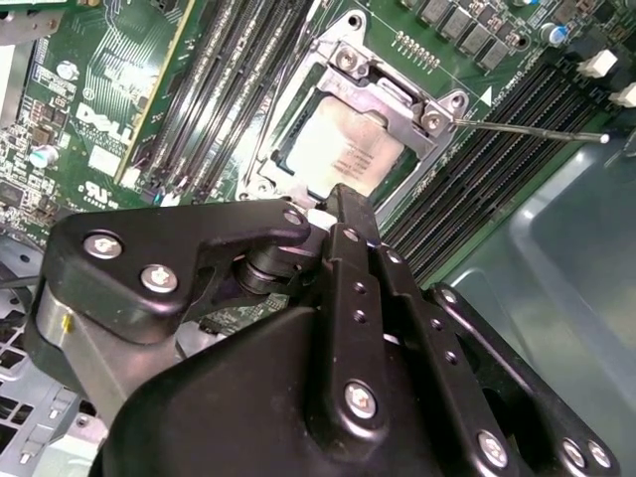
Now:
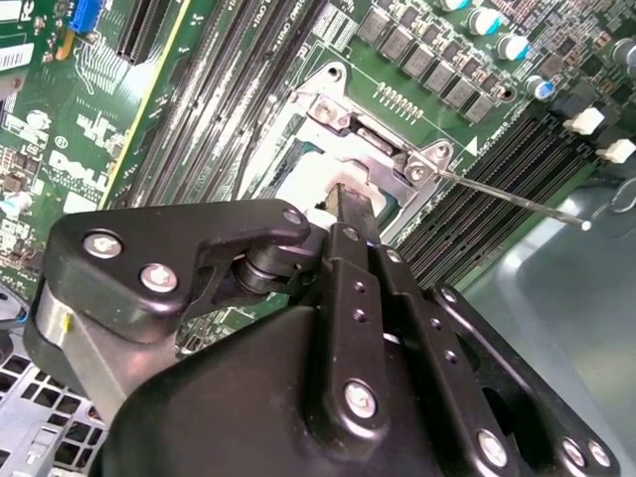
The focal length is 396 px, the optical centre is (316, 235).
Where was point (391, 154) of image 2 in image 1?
[409, 105]
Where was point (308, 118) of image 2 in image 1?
[329, 67]
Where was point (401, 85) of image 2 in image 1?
[419, 34]
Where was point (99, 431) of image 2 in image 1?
hidden
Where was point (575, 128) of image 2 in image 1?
[589, 72]
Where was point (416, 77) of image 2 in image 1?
[434, 23]
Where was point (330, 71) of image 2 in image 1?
[350, 19]
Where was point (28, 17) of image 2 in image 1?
out of view
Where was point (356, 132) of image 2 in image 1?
[375, 82]
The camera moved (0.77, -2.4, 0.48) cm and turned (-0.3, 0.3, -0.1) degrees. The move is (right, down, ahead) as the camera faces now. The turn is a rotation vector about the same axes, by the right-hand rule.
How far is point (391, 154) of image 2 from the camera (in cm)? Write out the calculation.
Match in image 1: (409, 105)
Lens distortion: small
With the camera's turn undone = (409, 105) rotated by (0.3, -0.3, 0.1) degrees = (407, 103)
Shift in y = 103 - 154 = -51 px
Pixels from centre = 103 - 235 = -132 px
Depth = (focal length × move down - pixels from centre × move ahead) / shift = (396 × (-2.4) - (-132) × 0.48) / (-51) = (-950.4 - (-63.36)) / (-51) = -887.04 / (-51) = 17.4 cm
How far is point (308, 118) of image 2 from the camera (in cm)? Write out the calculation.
Match in image 1: (329, 67)
Lens distortion: small
With the camera's turn undone = (329, 67) rotated by (0.3, -0.3, 0.1) degrees = (327, 65)
Shift in y = 65 - 118 = -53 px
Pixels from centre = 65 - 235 = -170 px
Depth = (focal length × move down - pixels from centre × move ahead) / shift = (396 × (-2.4) - (-170) × 0.48) / (-53) = (-950.4 - (-81.6)) / (-53) = -868.8 / (-53) = 16.4 cm
